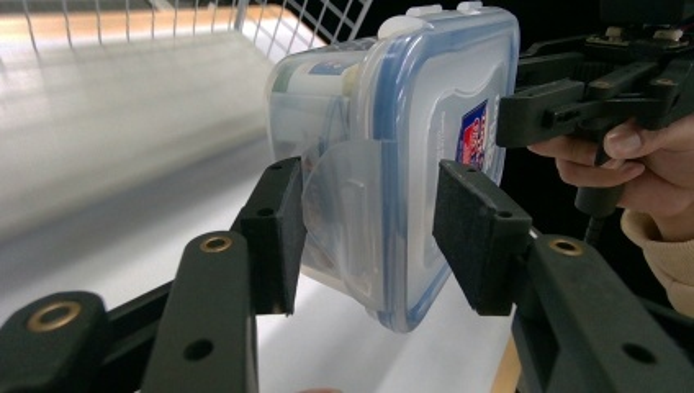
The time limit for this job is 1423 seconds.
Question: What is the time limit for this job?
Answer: 1423 seconds

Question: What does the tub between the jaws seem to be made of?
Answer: Clear plastic

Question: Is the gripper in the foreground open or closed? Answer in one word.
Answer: Open

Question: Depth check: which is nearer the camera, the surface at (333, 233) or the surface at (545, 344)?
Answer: the surface at (545, 344)

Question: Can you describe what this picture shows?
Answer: Black gripper jaws are around a clear plastic container with a blue-edged lid, with a white wire basket behind it and a person's hand on another black gripper at the right.

